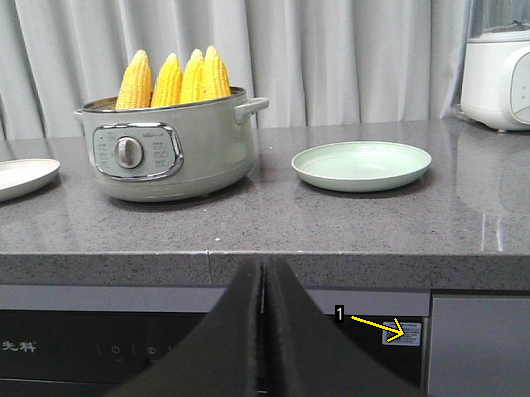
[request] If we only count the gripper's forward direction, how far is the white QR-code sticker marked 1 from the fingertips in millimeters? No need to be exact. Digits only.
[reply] 255
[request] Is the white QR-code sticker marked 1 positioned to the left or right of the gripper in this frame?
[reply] right
